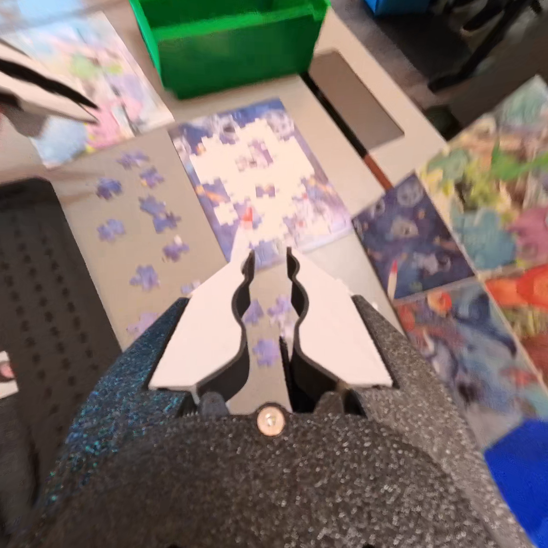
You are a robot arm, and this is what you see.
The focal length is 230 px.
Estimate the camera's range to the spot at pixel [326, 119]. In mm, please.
435
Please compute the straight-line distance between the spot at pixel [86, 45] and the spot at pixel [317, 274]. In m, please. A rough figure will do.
0.66
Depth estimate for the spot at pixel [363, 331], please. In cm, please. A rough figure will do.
8
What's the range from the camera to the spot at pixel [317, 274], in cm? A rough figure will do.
11
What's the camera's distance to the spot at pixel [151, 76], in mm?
427
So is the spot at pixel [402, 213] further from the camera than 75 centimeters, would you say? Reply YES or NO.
NO
